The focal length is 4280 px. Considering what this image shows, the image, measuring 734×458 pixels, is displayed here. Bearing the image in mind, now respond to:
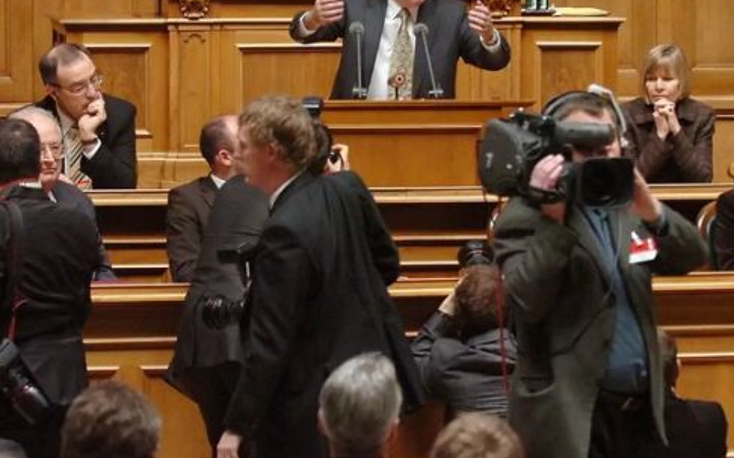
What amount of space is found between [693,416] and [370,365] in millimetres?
1716

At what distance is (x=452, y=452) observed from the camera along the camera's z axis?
25.0ft

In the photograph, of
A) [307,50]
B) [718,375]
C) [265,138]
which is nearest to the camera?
[265,138]

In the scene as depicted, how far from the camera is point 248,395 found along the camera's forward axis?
10.4 meters

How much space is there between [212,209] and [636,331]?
2913mm

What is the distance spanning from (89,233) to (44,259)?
0.28 metres

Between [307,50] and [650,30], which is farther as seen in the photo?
[650,30]

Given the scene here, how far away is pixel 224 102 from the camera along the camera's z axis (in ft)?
65.6

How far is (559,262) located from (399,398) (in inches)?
23.0

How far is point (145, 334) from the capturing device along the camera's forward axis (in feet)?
40.7

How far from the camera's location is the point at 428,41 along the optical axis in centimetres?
1672

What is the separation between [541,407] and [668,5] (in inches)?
615

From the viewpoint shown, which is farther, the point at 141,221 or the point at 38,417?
the point at 141,221

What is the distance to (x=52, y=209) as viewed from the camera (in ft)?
36.2

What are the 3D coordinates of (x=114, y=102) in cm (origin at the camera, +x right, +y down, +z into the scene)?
(-99, -50, 1680)

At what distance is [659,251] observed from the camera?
9.68 meters

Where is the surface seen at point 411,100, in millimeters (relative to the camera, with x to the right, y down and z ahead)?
(159, -459, 15289)

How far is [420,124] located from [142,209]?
1.08 metres

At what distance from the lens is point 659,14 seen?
24.8m

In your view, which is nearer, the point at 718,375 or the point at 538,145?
the point at 538,145

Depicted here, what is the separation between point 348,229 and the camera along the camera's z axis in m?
10.6

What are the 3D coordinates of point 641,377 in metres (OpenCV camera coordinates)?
(0.61, 0.33, 9.53)

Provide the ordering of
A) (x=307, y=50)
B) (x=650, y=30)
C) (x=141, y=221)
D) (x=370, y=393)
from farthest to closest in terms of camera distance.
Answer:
(x=650, y=30) → (x=307, y=50) → (x=141, y=221) → (x=370, y=393)
